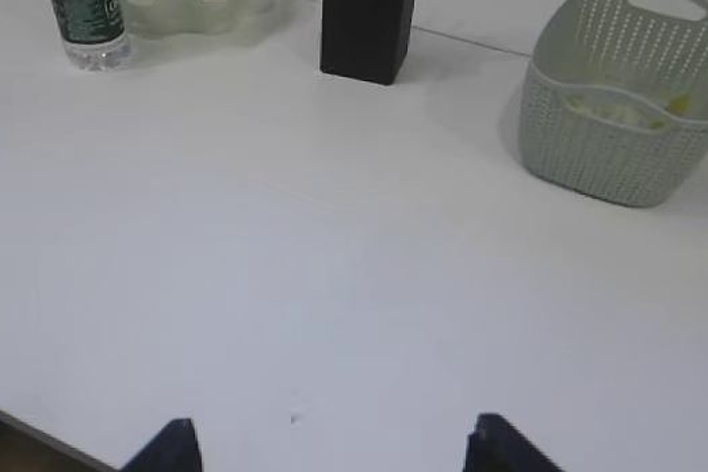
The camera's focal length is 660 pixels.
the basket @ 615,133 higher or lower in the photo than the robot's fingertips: higher
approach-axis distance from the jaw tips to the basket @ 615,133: 38.2 cm
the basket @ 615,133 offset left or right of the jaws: right: 21.3 cm
